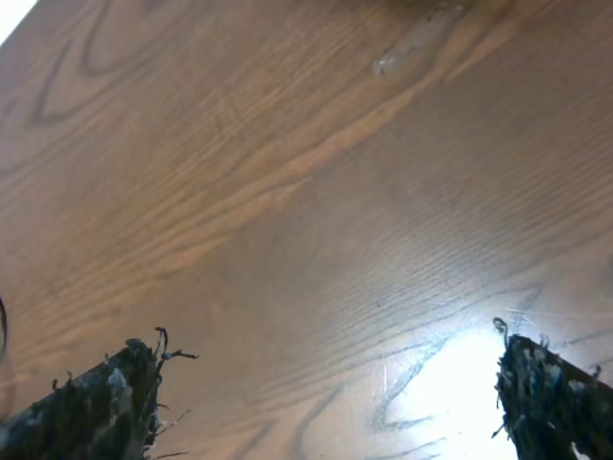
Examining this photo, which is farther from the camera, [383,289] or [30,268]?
[30,268]

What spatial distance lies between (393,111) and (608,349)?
252 mm

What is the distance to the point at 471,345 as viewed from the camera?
0.34m

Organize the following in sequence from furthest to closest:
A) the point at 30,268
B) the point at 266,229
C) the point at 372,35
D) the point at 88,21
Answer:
the point at 30,268
the point at 88,21
the point at 266,229
the point at 372,35

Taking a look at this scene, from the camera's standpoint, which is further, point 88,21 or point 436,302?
point 88,21

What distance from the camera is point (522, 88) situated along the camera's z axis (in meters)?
0.31

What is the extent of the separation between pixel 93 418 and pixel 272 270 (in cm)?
32.3

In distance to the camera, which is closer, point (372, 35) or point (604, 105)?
point (604, 105)

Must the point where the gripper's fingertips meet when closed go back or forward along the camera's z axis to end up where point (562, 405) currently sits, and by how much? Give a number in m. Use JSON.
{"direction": "back", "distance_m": 0.025}

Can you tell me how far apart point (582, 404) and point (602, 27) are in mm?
331

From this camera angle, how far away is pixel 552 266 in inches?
12.49

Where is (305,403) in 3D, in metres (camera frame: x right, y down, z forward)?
(0.000, 0.169, 0.404)

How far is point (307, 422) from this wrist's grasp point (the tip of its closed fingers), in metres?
0.35

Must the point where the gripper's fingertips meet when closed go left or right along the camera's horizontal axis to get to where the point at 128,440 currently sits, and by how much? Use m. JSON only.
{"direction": "left", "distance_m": 0.042}

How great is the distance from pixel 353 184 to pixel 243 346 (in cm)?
19.8

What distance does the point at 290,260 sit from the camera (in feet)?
1.29

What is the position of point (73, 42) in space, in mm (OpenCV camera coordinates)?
(-257, -207, 460)

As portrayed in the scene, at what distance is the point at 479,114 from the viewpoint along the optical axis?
325mm

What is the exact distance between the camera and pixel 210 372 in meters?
0.44

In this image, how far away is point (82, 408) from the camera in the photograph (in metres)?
0.08

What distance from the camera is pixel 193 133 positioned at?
418mm

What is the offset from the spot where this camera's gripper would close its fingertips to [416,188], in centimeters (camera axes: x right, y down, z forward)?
(9.1, -6.9, 25.3)

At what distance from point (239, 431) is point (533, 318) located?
0.31 m

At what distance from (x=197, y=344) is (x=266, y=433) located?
116 mm

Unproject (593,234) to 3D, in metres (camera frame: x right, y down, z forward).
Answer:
(0.218, 0.003, 0.305)

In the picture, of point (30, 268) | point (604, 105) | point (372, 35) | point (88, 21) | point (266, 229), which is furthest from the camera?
point (30, 268)

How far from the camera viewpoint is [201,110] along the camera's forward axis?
413 millimetres
